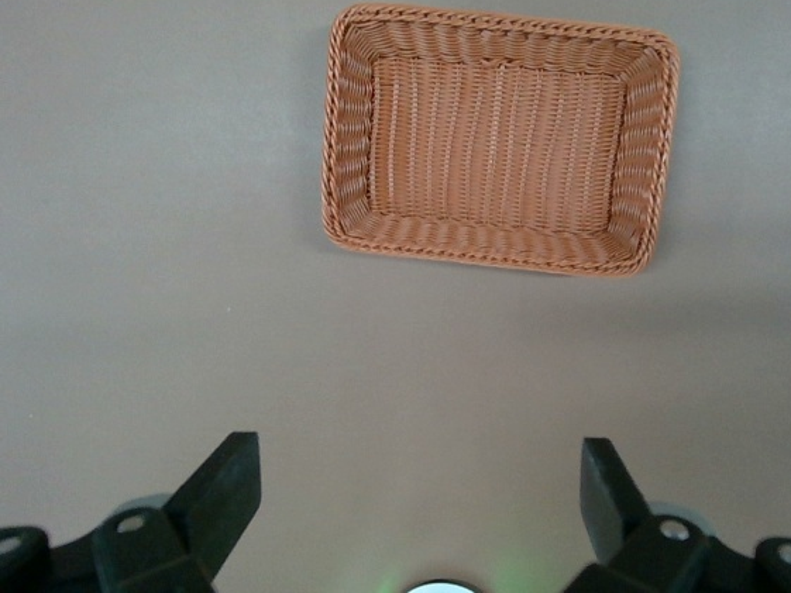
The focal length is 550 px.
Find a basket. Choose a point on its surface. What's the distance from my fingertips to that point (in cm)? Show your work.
Where the fingertips would meet: at (421, 467), depth ≈ 16.4 cm
Basket: at (502, 141), depth ≈ 60.2 cm
Forward = object depth - fingertip depth = 60.2 - 16.4 = 43.8 cm
Right of the fingertips ≈ 6.2 cm
Down from the fingertips ≈ -19.4 cm
Distance = √(forward² + right² + down²) = √(43.8² + 6.2² + (-19.4)²) = 48.3 cm
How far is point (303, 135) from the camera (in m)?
0.609
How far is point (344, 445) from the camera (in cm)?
67.2
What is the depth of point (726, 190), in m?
0.604
